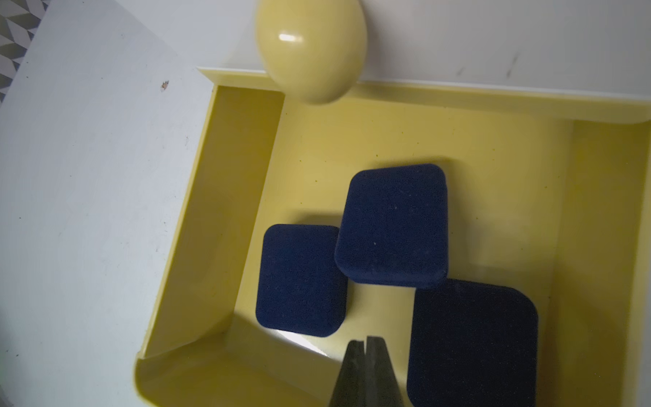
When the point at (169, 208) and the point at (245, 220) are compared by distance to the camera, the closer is the point at (245, 220).
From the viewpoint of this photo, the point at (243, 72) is 11.3 cm away.
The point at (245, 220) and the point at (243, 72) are 9.4 cm apart.
